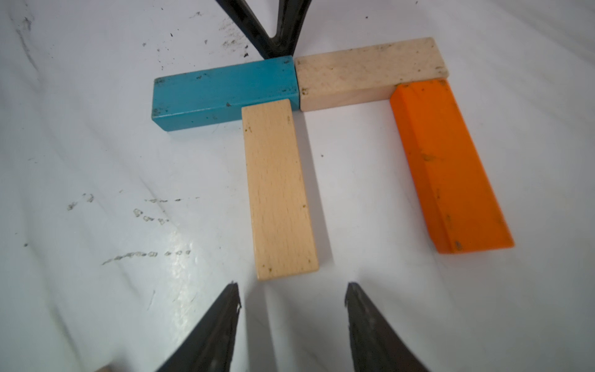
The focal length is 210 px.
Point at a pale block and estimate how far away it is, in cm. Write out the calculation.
Pixel: (279, 190)
Edge pixels: (259, 104), (289, 275)
Size in pixels = sqrt((289 - 259)^2 + (275 - 104)^2) = 174 px
Physical size: about 8.7 cm
Depth = focal length * physical size / size in pixels = 210 * 8.7 / 174 = 10.5 cm
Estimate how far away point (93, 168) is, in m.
0.129
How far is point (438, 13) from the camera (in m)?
0.154
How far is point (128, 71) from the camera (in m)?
0.151
